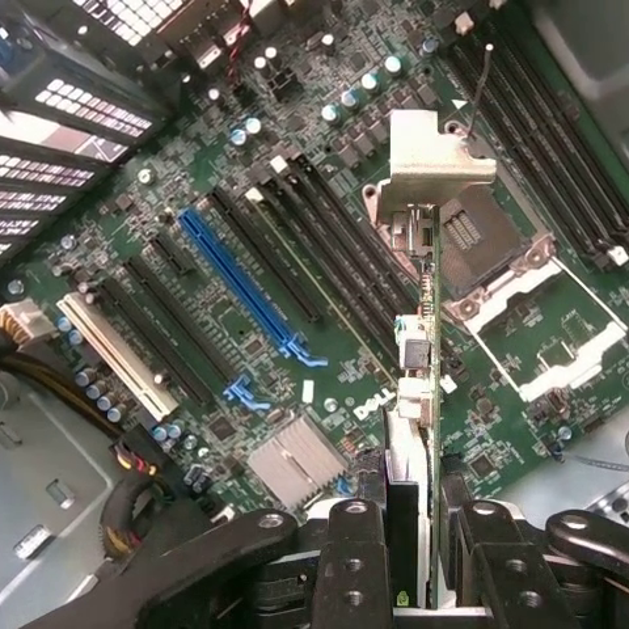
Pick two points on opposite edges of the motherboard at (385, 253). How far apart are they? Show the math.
True size ~ 32.1 cm
Endpoints: (116, 422), (592, 124)
Size in the image = sqrt((592 - 116)**2 + (422 - 124)**2) = 562 px
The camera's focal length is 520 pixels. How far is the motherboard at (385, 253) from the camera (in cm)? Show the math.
Depth = focal length * true size / size in the image = 520 * 32.1 / 562 = 29.7 cm
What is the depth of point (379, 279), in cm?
29.0
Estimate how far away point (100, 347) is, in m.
0.285
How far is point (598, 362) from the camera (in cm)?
24.7
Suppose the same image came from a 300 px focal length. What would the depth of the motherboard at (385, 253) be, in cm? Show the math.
Depth = focal length * true size / size in the image = 300 * 32.1 / 562 = 17.1 cm
